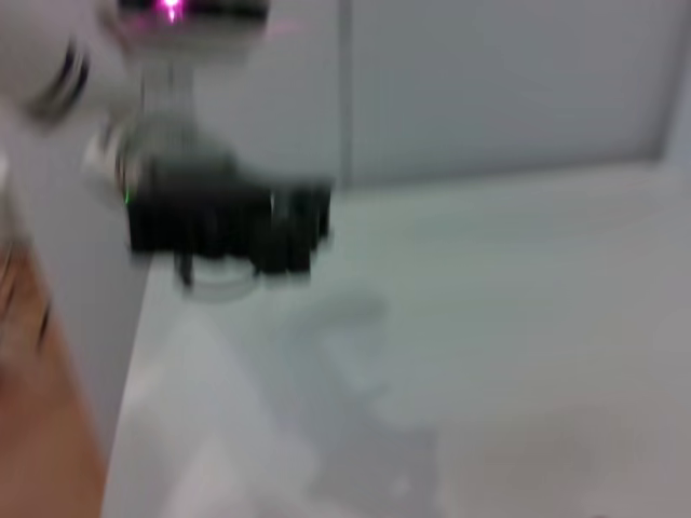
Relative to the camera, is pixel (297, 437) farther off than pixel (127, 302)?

no

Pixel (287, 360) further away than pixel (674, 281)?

no

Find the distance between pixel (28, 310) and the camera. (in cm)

173.1 centimeters

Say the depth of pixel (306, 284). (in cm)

62.4 centimeters

